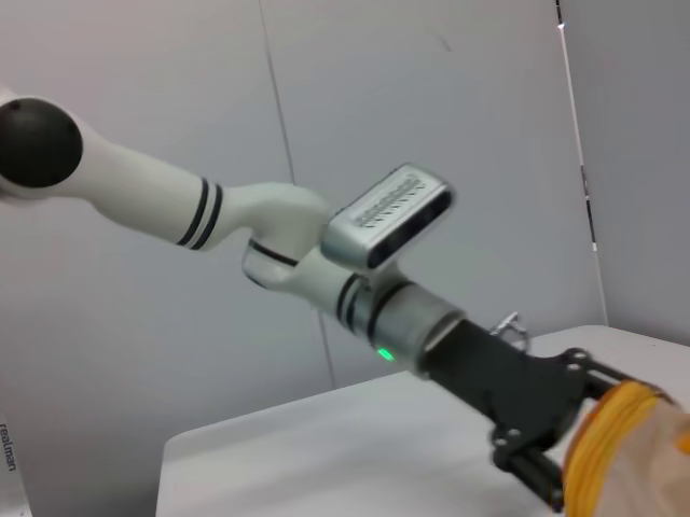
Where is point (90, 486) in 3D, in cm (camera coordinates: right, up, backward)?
(-33.4, -28.9, -84.1)

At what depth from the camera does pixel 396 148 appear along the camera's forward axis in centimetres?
89.2

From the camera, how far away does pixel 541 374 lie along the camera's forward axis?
444 millimetres

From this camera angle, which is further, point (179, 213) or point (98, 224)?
point (98, 224)

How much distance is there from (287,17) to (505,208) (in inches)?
15.57

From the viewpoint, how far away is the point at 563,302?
0.973 metres

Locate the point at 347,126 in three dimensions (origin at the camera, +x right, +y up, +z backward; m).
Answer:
(-0.006, 0.179, -0.873)

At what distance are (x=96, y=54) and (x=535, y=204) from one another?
24.23 inches

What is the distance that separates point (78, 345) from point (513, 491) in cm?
55.7

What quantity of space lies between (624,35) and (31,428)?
87.4 centimetres

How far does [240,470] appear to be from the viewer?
2.234 feet

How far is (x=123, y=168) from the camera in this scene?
486mm

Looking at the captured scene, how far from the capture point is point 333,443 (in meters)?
0.705

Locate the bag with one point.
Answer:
[648,458]

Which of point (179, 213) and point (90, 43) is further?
point (90, 43)

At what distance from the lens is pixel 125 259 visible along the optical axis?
82.2 centimetres

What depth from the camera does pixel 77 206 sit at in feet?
2.633

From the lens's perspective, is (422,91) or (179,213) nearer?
(179,213)
